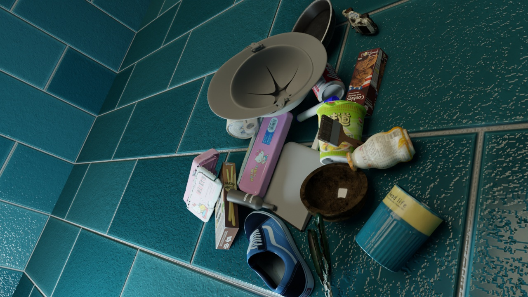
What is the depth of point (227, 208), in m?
0.907
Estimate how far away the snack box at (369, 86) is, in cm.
78.1
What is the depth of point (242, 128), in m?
0.993
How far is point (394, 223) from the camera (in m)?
0.541
